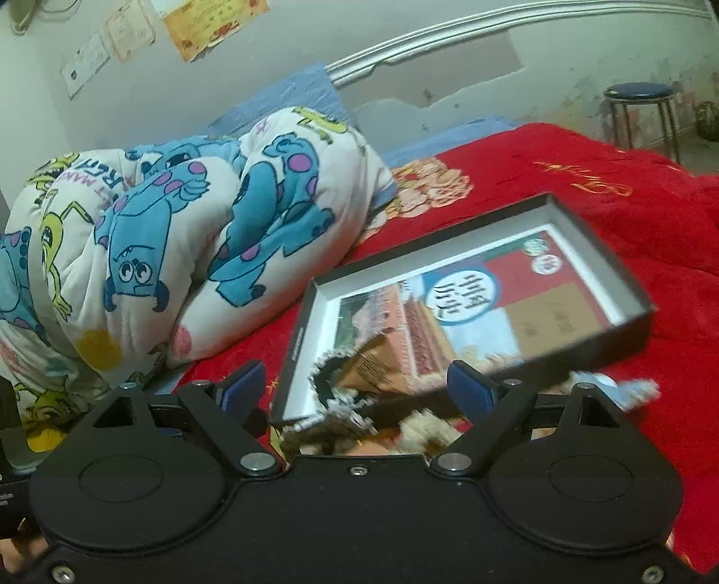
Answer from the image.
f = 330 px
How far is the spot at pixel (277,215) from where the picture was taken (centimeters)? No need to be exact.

47 centimeters

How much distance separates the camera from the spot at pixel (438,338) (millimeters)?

306 millimeters

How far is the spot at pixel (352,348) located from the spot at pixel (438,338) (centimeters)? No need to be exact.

10 centimeters

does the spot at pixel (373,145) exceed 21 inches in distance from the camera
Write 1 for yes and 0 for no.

1

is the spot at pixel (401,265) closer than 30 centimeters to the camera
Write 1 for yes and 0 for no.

0

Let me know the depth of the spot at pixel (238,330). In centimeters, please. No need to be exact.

47 centimeters

